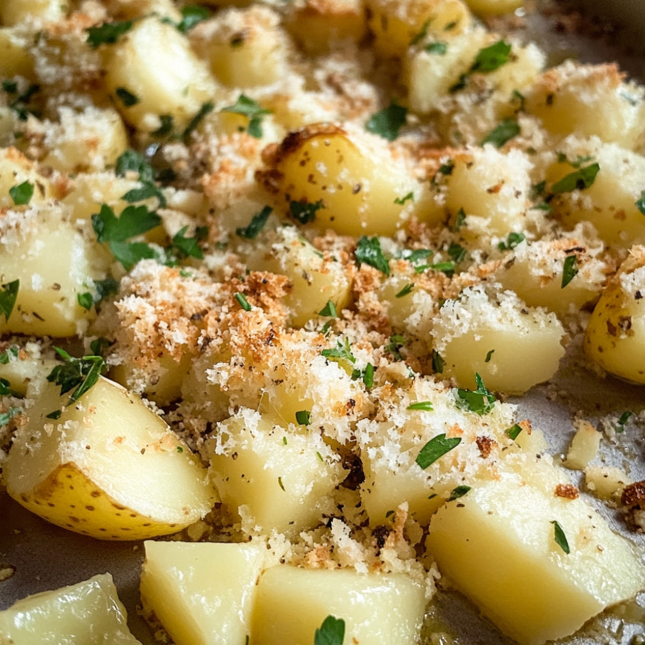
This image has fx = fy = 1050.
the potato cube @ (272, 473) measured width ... 3 cm
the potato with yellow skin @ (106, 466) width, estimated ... 3 cm
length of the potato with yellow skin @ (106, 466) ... 4 cm
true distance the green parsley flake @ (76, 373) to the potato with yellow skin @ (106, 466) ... 2 cm
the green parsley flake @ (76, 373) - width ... 1 cm
